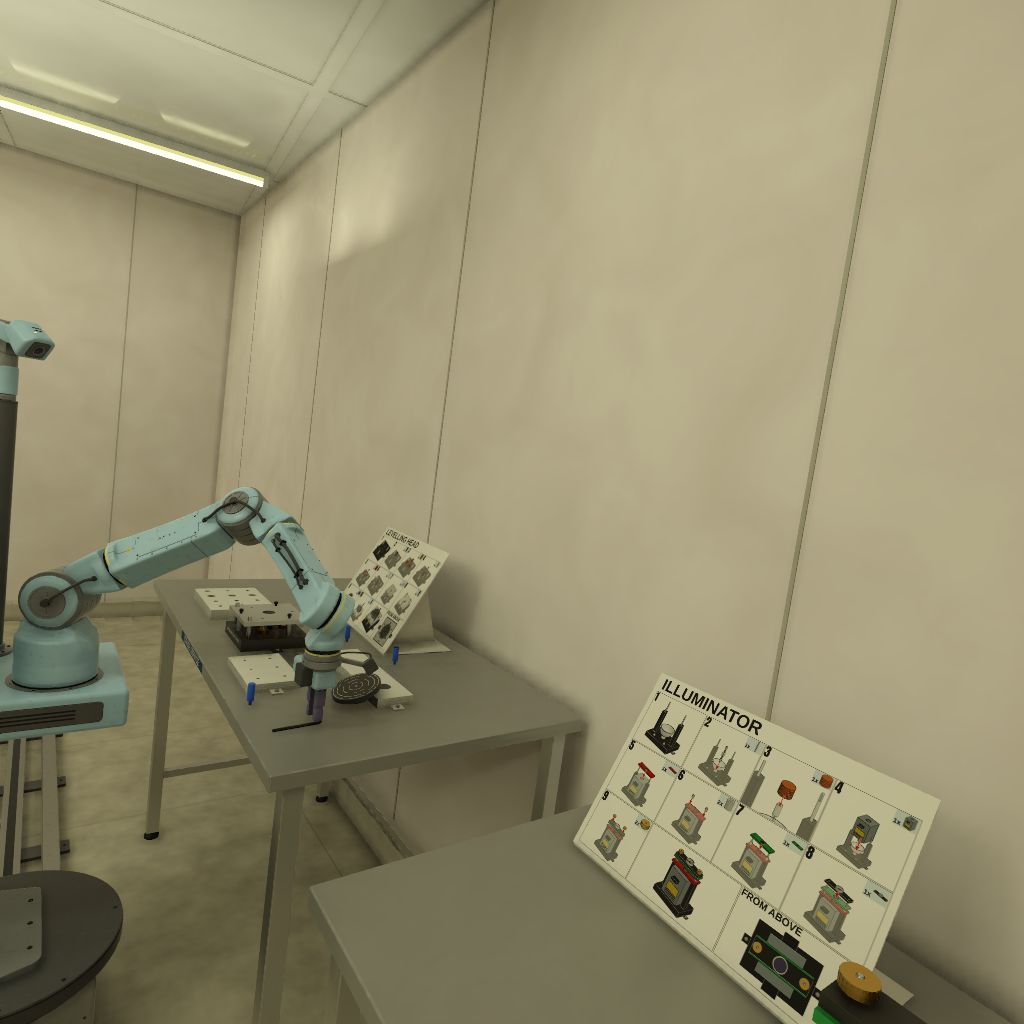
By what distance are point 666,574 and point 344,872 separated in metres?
1.55

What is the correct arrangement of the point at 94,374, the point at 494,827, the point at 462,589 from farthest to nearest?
the point at 94,374 → the point at 462,589 → the point at 494,827

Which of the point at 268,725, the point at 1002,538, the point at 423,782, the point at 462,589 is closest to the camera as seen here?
the point at 1002,538

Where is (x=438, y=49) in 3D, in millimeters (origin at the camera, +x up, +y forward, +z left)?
(1534, 2147, 244)

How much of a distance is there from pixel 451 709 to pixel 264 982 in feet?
1.78

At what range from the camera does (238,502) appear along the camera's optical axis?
4.234 ft

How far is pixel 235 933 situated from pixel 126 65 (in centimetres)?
311.1

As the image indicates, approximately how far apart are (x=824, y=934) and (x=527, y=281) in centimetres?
146.5

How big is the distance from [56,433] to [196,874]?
119.74 inches

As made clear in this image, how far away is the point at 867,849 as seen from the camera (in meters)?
0.77

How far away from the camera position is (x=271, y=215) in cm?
368.5

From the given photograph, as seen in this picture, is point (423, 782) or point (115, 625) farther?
point (115, 625)

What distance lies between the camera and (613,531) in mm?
1381

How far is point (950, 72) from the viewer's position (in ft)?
2.97

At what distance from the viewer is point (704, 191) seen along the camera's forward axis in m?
1.24

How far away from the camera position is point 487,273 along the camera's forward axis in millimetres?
1833

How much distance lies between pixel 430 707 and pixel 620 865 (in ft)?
1.73

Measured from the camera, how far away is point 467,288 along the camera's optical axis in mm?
1916

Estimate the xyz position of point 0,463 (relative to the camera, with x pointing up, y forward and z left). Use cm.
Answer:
(10.2, 136.3, 107.7)

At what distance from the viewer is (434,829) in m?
1.90

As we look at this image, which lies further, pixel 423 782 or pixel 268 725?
pixel 423 782

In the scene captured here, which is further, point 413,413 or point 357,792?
point 357,792

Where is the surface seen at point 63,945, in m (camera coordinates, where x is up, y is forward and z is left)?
(-0.909, 1.358, 0.941)
